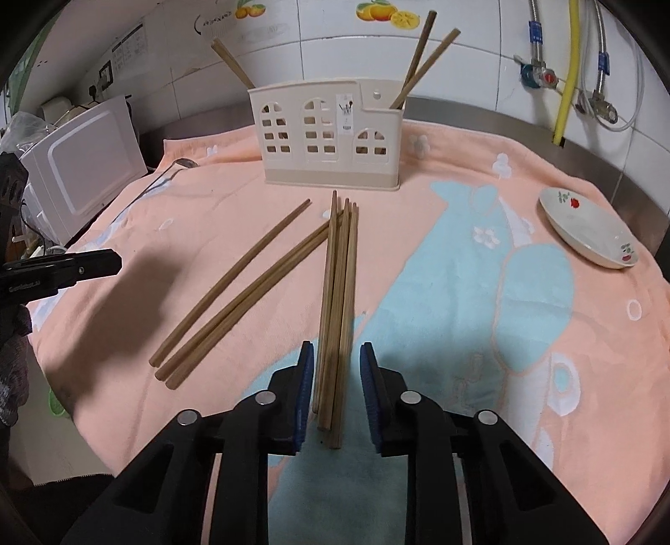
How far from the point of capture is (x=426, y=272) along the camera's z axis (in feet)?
0.682

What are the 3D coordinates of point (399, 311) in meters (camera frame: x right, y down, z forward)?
(0.047, 0.019, 0.182)

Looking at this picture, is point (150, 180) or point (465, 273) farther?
point (150, 180)

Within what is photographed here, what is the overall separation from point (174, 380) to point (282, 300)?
0.340 ft

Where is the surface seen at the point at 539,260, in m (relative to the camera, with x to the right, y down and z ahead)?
(0.218, -0.026, 0.210)

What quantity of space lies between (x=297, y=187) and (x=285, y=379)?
29.0 cm

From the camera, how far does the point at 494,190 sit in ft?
1.038

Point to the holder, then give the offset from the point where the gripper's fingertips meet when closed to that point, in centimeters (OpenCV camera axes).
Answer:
(331, 138), offset (-0.5, -21.1, 14.4)

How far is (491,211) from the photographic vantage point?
27.7 cm

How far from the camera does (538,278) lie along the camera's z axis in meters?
0.193

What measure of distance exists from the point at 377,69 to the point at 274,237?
32.9cm

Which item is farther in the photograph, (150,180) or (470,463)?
(150,180)

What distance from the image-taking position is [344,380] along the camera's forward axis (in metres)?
0.148

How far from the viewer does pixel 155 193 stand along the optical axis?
14.10 inches

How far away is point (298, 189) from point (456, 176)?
0.787 ft

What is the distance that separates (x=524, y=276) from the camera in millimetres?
197

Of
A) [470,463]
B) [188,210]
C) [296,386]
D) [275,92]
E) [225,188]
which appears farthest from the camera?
[225,188]

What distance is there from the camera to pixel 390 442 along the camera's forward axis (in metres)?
0.066
